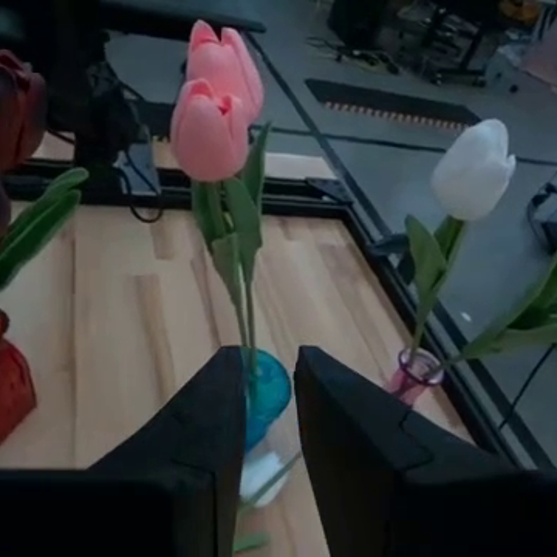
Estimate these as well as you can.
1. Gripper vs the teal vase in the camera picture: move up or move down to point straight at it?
Down
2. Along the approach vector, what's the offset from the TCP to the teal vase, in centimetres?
22.6 centimeters
